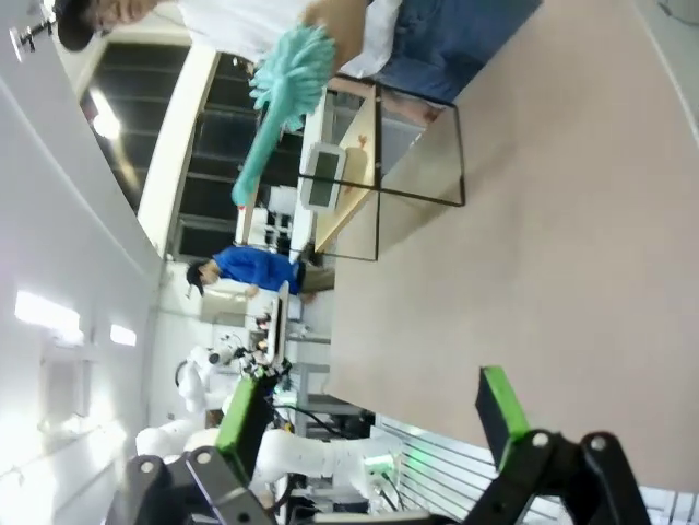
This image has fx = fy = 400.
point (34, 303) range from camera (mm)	2073
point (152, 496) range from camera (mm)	84
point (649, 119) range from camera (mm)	281
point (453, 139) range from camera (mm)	669
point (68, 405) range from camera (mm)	2579
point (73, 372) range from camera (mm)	2738
